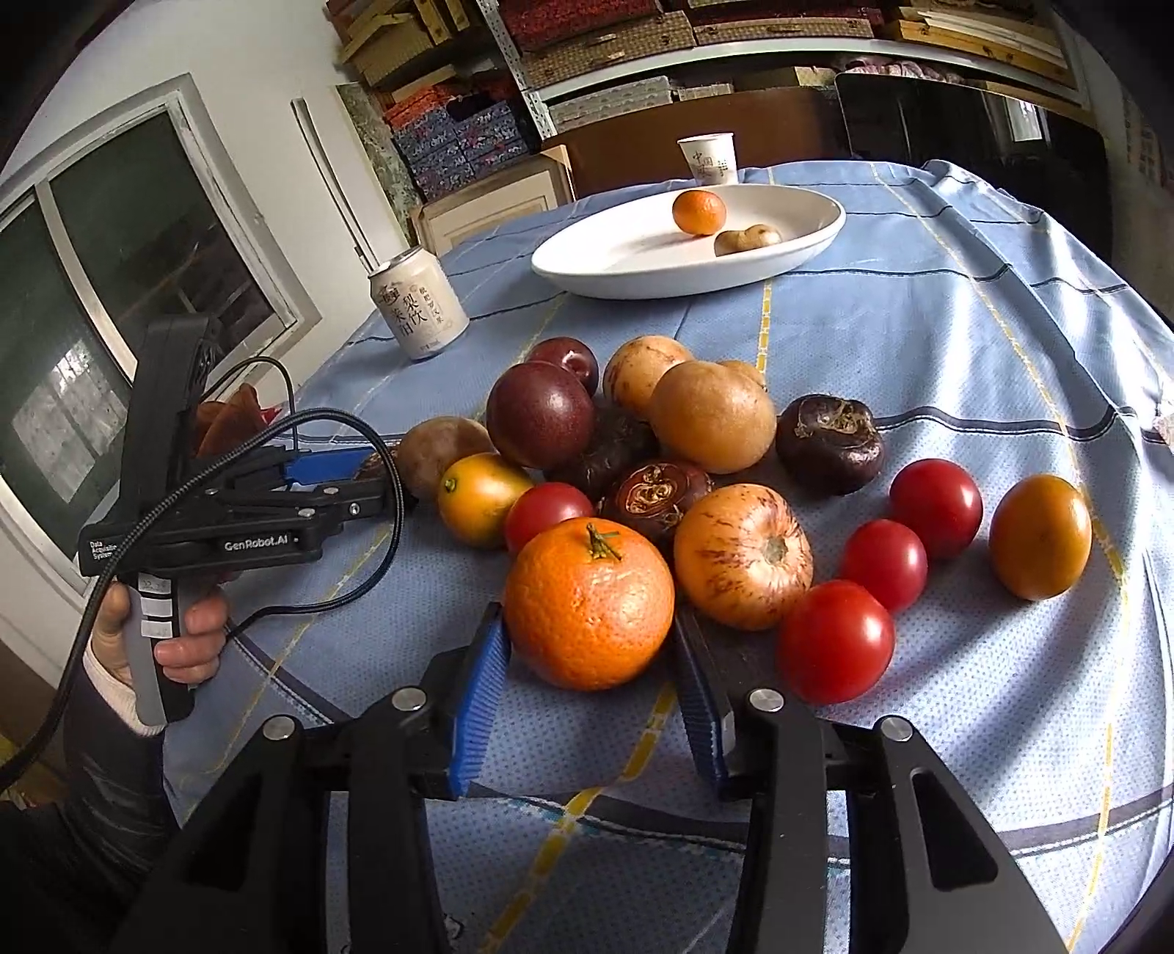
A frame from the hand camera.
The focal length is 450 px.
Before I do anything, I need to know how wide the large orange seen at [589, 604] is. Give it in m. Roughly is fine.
Something like 0.04 m.

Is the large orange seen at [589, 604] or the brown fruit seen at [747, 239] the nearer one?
The large orange is in front.

